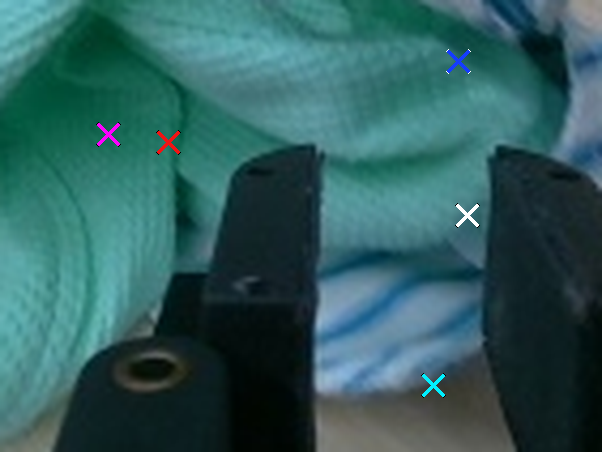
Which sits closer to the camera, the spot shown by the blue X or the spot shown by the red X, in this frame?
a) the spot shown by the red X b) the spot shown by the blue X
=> b
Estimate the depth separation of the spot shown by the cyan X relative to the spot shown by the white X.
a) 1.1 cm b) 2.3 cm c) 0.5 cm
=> b
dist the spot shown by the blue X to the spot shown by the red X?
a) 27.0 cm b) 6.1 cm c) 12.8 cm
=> b
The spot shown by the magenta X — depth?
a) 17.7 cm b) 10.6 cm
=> a
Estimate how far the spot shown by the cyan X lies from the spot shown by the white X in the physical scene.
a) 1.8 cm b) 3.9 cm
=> b
